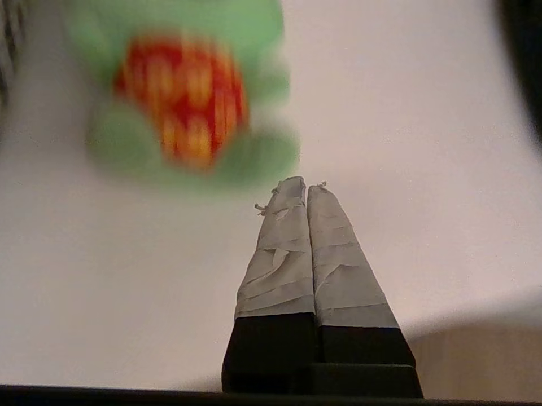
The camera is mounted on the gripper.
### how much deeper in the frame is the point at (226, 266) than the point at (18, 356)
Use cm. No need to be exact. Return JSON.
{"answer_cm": 6}

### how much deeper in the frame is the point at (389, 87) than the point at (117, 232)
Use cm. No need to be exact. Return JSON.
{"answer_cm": 14}

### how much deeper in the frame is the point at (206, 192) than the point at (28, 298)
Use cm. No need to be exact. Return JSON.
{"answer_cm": 6}

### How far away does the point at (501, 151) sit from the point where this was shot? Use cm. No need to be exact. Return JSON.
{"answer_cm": 41}

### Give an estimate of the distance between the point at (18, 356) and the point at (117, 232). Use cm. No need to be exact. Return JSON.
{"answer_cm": 8}

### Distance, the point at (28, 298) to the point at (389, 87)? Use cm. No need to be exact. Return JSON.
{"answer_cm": 35}

